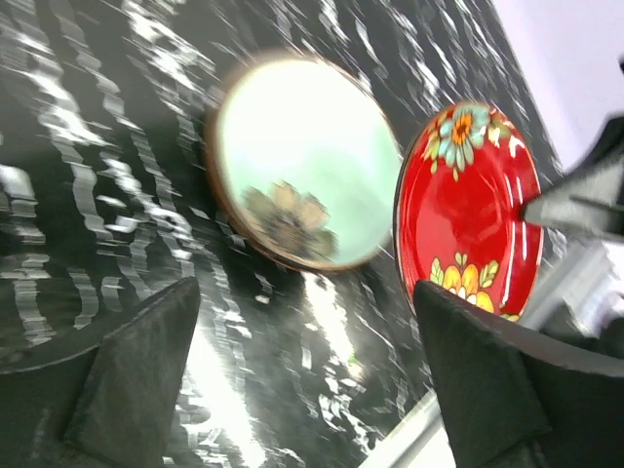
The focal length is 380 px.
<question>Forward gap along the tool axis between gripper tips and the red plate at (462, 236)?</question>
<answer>around 7.9 cm</answer>
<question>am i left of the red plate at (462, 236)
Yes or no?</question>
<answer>yes</answer>
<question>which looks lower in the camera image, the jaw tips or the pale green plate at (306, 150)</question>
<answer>the jaw tips</answer>
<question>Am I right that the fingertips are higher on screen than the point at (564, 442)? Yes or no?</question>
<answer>yes</answer>
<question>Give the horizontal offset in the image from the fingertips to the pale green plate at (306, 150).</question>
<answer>0.6 cm left</answer>
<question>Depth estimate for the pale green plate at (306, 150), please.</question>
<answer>around 36.4 cm</answer>
